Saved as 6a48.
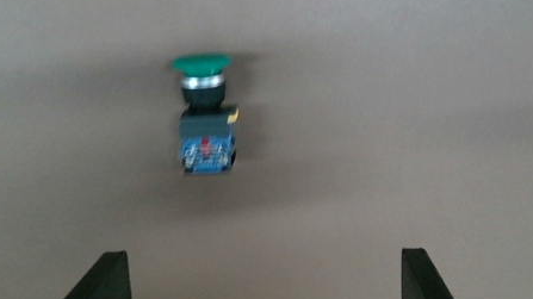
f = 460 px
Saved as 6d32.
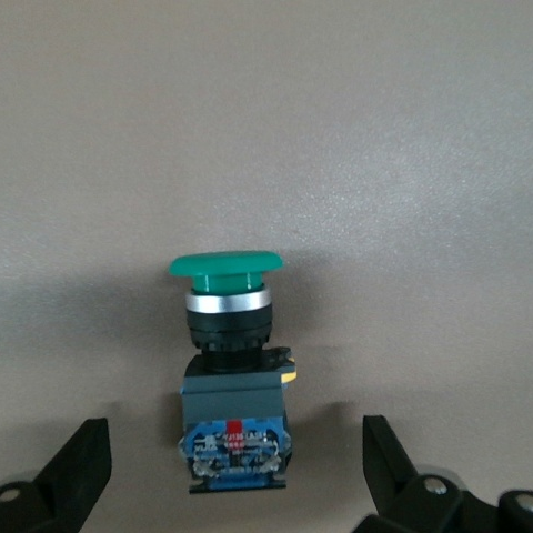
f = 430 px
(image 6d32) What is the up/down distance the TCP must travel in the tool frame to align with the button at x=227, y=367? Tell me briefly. A correction of 1.2 in up.
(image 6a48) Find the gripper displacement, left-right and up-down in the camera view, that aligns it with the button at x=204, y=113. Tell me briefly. It needs 1.9 in to the left and 1.0 in up.
